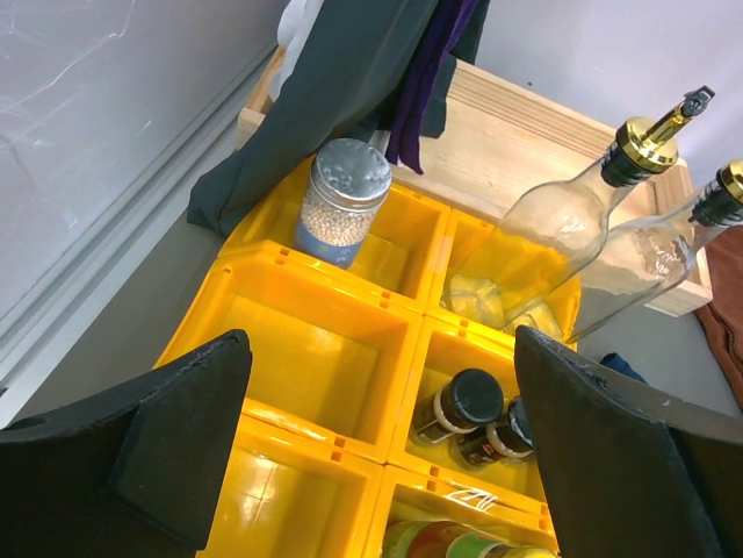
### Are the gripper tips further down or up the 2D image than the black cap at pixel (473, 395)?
The gripper tips are further up in the 2D image.

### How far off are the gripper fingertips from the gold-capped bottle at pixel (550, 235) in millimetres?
It's 197 mm.

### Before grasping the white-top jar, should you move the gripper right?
No.

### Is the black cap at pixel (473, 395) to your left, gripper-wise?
No.

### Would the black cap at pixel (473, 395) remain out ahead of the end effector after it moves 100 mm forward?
No.

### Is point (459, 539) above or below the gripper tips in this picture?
Point (459, 539) appears below the gripper tips in the picture.

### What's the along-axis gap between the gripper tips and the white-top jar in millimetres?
Around 179 mm to go.

